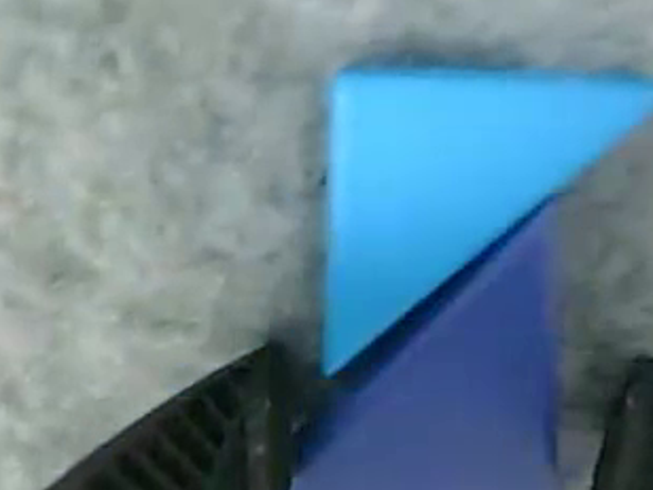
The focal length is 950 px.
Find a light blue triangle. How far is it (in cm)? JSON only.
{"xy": [444, 175], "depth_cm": 10.2}
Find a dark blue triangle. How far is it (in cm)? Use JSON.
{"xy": [454, 463], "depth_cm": 11.6}
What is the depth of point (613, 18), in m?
0.103
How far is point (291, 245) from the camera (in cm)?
11.3
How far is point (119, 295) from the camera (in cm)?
11.5
